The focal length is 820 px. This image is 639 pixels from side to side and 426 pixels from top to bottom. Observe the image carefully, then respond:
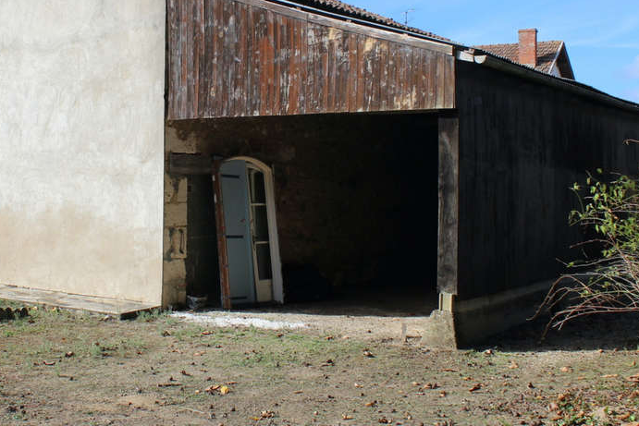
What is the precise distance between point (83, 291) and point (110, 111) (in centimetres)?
242

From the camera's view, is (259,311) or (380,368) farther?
(259,311)

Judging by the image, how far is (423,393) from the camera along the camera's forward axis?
6.74m

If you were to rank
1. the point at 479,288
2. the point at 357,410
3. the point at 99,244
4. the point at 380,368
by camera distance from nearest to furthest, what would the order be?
1. the point at 357,410
2. the point at 380,368
3. the point at 479,288
4. the point at 99,244

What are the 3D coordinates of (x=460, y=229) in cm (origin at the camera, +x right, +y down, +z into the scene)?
(137, 16, 832)

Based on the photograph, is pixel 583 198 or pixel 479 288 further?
pixel 583 198

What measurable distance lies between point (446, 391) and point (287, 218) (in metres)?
5.29

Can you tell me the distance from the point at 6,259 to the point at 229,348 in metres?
5.10

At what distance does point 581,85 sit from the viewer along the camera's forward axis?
11.3m

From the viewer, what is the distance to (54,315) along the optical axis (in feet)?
31.7

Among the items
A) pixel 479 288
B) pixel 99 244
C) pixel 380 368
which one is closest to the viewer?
pixel 380 368

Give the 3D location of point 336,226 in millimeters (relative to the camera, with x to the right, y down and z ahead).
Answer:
(244, 207, 12704)

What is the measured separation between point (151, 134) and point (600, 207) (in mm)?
5875

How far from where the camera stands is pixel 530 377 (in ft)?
24.3

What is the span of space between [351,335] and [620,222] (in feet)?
11.9

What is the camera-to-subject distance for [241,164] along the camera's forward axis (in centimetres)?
1102

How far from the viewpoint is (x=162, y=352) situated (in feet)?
26.1

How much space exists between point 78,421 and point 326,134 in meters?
7.59

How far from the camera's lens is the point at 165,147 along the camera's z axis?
9.90m

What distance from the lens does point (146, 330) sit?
900cm

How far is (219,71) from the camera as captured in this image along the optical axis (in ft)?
31.3

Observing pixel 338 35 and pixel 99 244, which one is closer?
pixel 338 35

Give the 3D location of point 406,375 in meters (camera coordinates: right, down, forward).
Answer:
(0.74, 1.40, 7.32)
